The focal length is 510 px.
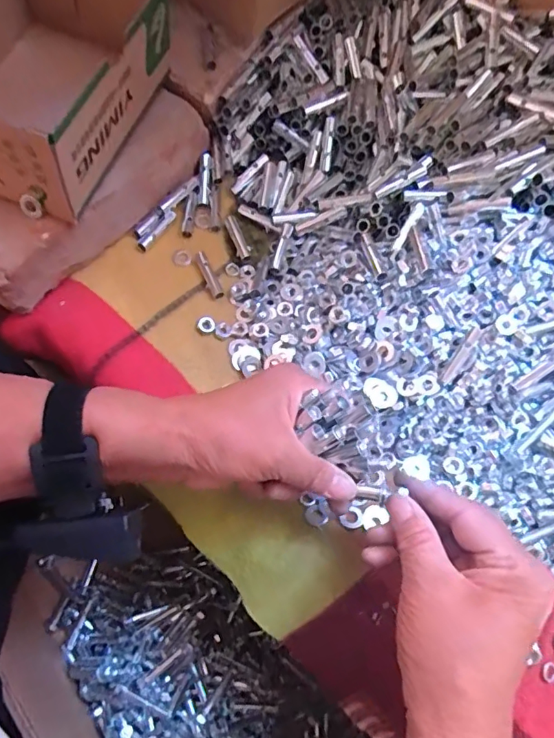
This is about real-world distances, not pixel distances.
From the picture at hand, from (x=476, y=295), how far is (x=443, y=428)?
102 millimetres

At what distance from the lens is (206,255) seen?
444 mm

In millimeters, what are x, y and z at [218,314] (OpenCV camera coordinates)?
(-50, -43, 421)

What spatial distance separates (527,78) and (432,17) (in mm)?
102

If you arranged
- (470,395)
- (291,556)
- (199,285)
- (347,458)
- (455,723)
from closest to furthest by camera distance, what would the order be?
(455,723) < (347,458) < (291,556) < (470,395) < (199,285)

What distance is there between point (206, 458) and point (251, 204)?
0.28m

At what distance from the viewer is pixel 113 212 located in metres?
0.41

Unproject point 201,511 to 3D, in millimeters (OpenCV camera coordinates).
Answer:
(-56, 106, 359)

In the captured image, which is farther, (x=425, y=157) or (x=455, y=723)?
(x=425, y=157)

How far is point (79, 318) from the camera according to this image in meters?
0.39

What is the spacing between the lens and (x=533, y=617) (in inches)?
9.26

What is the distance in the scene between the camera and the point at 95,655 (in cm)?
47.3

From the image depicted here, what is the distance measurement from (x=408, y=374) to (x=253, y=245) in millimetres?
177

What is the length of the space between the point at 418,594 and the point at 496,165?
34.5cm

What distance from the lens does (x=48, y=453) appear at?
0.26 m

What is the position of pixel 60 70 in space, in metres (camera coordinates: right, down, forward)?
(-0.193, -0.259, 0.465)

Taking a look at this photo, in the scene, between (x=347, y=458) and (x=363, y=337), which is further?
(x=363, y=337)

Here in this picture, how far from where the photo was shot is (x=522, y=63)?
1.538 feet

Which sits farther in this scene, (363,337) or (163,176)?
(163,176)

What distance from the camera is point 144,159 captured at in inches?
16.73

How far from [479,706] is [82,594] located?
43.1cm

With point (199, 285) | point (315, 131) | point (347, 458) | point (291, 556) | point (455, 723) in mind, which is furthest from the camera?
point (315, 131)

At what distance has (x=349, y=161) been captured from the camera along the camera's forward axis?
0.47 m
